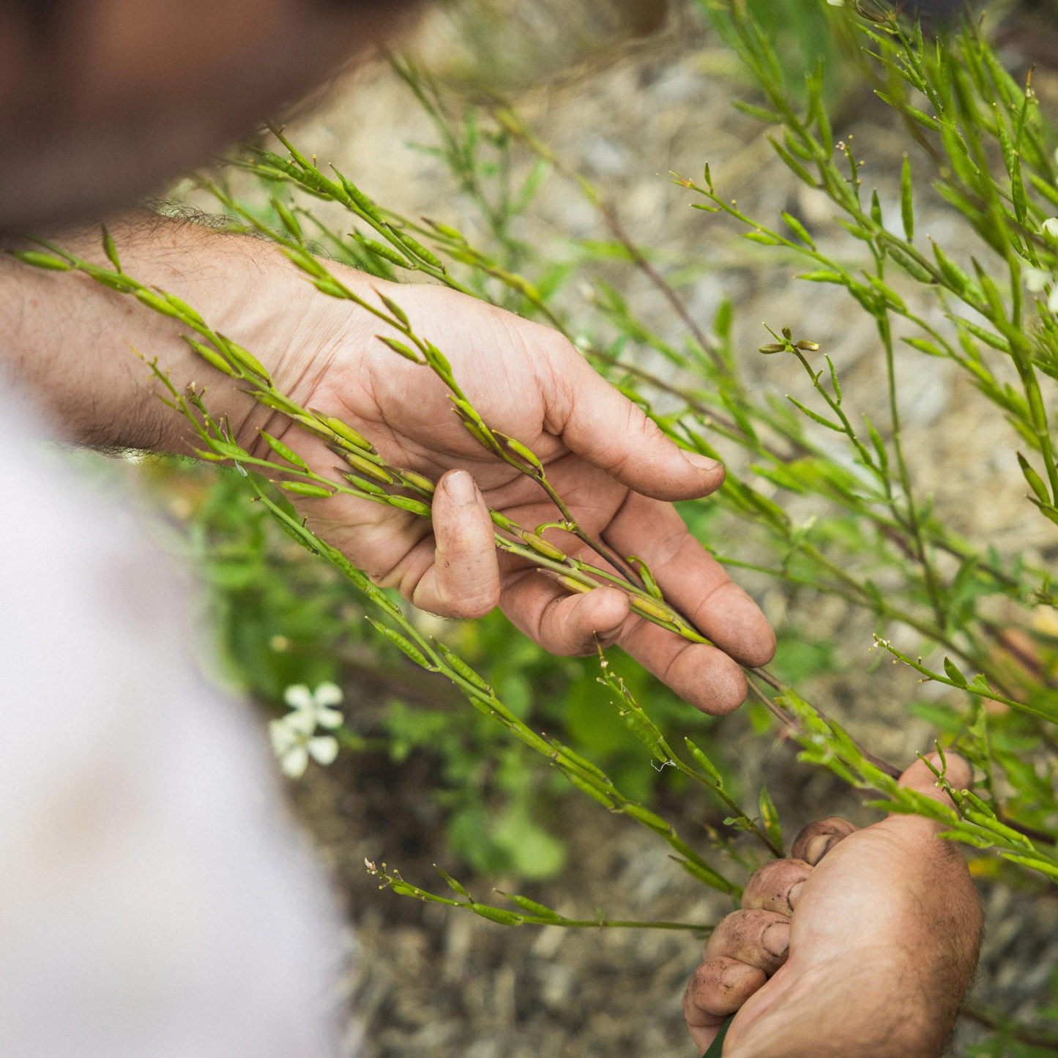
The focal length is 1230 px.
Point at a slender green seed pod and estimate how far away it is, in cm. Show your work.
Location: (907, 201)
Endpoints: (905, 154), (909, 241)
Span in the image = √((909 − 905)² + (241 − 154)²) = 87 px
Actual span ≈ 3.0 cm
Depth = focal length × actual span / span in the image = 1230 × 3.0 / 87 = 42.4 cm
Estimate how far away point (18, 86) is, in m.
0.370
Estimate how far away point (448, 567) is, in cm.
50.7
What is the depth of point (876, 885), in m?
0.438
